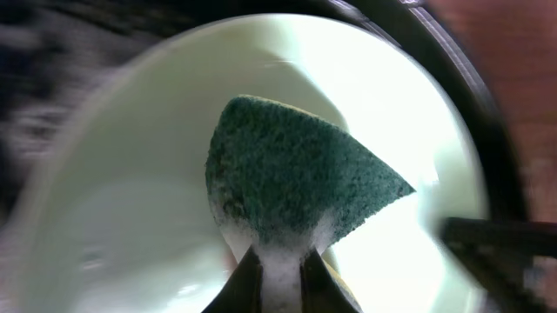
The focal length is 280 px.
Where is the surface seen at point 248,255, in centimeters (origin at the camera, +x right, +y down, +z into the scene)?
(-0.9, 2.8, 8.0)

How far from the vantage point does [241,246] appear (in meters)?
0.096

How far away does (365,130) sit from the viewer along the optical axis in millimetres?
137

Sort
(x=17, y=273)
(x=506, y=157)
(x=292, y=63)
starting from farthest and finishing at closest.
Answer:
(x=506, y=157) → (x=292, y=63) → (x=17, y=273)

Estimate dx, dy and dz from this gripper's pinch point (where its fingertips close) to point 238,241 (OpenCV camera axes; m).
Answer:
(-0.014, -0.005, 0.001)

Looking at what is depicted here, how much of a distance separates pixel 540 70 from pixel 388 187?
187 millimetres

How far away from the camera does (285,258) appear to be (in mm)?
80

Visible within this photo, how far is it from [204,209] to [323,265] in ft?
0.183

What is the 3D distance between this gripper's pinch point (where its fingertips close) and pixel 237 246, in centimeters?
1.5

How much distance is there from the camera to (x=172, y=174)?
0.111 metres

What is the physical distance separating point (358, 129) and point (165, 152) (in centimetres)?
8.7

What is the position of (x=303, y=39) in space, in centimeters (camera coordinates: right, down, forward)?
(0.9, -5.0, 12.0)

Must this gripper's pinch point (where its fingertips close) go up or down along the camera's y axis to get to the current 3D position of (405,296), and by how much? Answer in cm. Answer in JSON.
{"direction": "down", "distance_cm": 3.4}

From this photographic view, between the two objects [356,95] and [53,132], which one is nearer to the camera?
[53,132]

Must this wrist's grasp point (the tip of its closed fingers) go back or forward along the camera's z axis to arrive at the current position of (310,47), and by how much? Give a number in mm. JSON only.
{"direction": "forward", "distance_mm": 27}

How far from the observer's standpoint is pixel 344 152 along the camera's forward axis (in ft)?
0.298

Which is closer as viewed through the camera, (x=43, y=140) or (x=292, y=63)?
(x=43, y=140)

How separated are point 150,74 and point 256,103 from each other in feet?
0.142

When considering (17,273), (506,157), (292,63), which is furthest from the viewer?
(506,157)

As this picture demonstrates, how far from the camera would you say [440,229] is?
147 mm

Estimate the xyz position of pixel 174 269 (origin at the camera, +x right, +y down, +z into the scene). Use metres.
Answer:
(-0.041, 0.043, 0.107)

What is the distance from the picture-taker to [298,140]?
9.0 centimetres

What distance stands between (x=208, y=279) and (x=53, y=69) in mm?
91

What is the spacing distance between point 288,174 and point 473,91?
0.135 m

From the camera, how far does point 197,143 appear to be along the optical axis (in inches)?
4.44

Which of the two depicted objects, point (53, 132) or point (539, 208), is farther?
point (539, 208)

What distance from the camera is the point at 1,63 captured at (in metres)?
0.087
